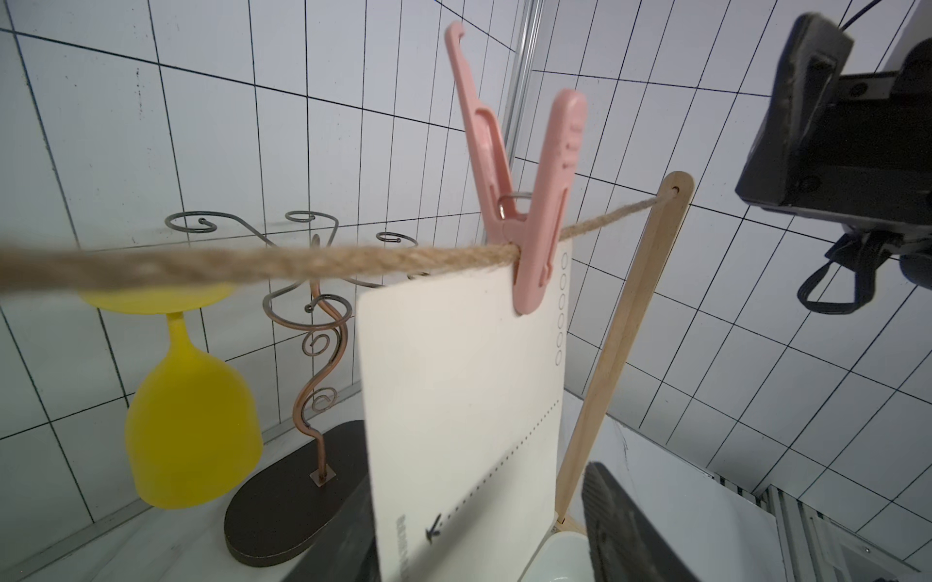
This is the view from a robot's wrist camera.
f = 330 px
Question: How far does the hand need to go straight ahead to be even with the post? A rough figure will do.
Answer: 234 mm

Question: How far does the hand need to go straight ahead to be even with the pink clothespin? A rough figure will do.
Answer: 31 mm

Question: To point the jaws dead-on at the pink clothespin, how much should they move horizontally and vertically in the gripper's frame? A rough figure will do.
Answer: right 15 mm, up 60 mm

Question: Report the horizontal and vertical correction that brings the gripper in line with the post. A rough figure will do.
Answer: right 169 mm, up 8 mm

